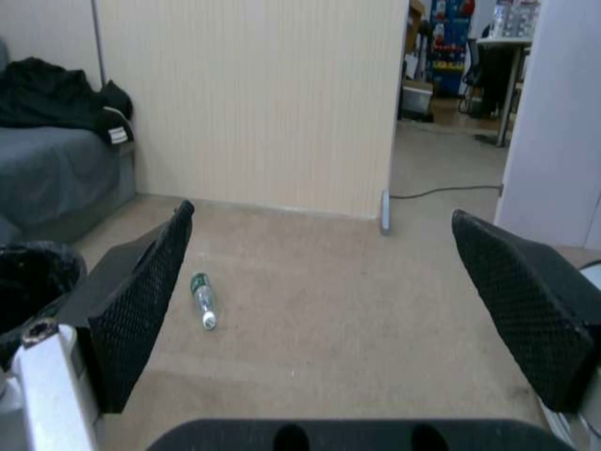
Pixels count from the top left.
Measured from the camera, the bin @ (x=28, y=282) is 558 millimetres away.
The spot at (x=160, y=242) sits 95 millimetres from the camera.
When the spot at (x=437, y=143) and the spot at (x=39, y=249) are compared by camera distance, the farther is the spot at (x=437, y=143).
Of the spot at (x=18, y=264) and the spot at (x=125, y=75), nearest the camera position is the spot at (x=18, y=264).
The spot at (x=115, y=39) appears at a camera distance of 1342 millimetres.
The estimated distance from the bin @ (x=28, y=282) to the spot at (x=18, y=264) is 29 millimetres.
